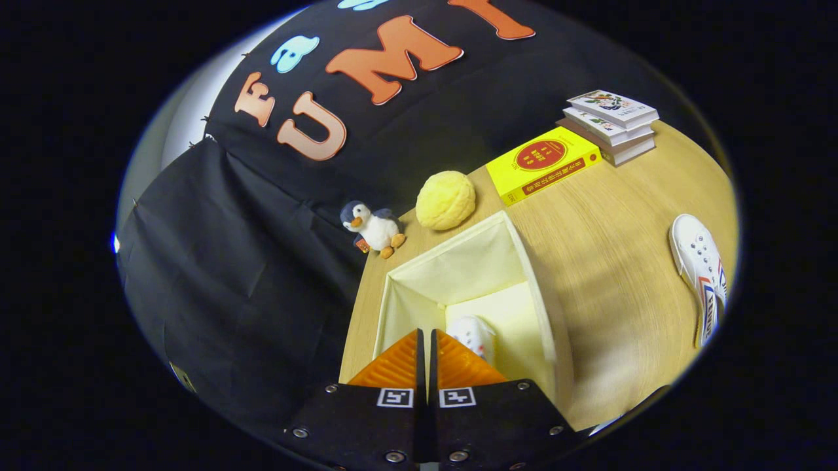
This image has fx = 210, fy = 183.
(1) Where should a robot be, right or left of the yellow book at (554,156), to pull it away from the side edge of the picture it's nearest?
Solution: left
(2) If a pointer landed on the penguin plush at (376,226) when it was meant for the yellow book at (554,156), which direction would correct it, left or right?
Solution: right
